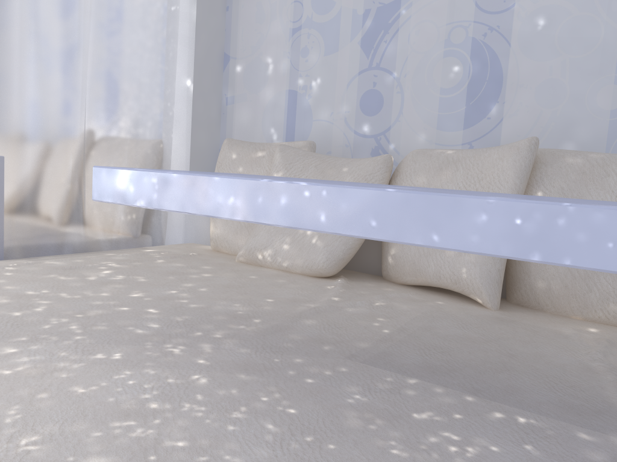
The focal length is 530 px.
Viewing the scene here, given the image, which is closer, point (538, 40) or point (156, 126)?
point (538, 40)

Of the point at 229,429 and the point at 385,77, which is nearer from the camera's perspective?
the point at 229,429

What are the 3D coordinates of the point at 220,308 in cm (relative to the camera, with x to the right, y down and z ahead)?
(-22, 20, 136)

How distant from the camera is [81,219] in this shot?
217cm

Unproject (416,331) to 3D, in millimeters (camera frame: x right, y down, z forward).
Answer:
(256, 238, 1270)

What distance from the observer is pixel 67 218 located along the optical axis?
7.09 feet

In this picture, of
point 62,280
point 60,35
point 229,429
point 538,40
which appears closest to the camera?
point 229,429

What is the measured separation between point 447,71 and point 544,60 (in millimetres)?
348

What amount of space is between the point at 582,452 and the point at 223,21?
246 centimetres

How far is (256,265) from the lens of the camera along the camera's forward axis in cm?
202

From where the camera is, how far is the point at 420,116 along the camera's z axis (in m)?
2.12

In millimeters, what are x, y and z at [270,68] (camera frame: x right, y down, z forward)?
(-180, -769, 2520)

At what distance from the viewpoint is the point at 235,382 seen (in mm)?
874

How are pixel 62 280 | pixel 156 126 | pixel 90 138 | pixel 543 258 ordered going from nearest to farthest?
pixel 543 258 < pixel 62 280 < pixel 90 138 < pixel 156 126

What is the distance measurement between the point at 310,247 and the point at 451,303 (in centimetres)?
53

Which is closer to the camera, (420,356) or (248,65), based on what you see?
(420,356)

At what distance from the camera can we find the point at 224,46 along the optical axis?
2.67 m

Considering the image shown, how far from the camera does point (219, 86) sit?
2677 mm

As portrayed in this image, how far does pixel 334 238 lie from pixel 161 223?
1061 millimetres

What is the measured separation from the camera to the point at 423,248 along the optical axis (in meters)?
1.74

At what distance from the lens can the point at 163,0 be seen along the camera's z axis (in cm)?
243

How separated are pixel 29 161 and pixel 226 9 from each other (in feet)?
4.05

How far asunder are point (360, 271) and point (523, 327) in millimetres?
791
